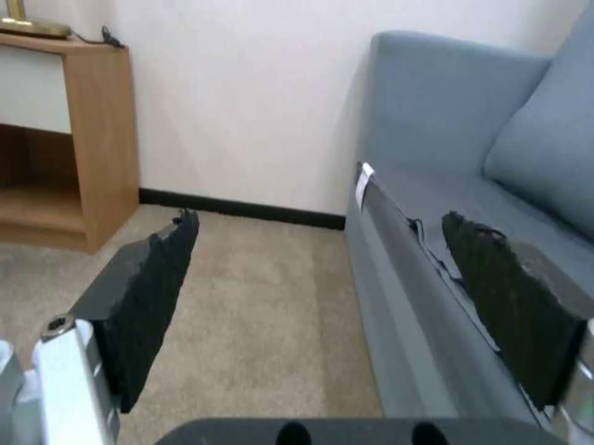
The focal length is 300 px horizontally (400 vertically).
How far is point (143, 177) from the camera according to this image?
116.4cm

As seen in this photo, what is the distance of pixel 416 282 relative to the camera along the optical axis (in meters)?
0.48

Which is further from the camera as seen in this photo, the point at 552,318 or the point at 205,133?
the point at 205,133

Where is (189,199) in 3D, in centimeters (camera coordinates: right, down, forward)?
(-43.5, -6.7, 119.3)

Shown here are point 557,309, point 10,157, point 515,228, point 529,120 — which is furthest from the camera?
point 10,157

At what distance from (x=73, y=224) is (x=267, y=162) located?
25.12 inches

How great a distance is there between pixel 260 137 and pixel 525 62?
2.788 feet

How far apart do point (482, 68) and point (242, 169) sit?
83.3 cm

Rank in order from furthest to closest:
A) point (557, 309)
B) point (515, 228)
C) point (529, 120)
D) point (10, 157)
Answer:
point (10, 157) → point (529, 120) → point (515, 228) → point (557, 309)

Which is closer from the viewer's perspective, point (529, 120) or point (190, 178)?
point (529, 120)

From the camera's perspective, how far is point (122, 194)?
103.7cm

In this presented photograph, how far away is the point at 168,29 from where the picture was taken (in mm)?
997

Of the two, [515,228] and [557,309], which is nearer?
[557,309]

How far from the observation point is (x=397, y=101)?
93.3cm

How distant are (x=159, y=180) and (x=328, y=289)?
73.4cm

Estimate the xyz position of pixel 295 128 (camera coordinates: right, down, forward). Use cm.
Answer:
(-1.1, -26.3, 112.1)

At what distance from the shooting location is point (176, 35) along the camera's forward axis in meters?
1.00

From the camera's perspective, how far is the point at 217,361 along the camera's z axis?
0.67 meters

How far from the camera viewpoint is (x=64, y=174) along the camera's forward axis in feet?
3.66

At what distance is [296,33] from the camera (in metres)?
1.01

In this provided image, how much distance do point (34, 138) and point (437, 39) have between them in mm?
1383

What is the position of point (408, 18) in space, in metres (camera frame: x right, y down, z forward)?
(0.369, -0.512, 1.002)

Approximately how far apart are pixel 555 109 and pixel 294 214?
836 millimetres
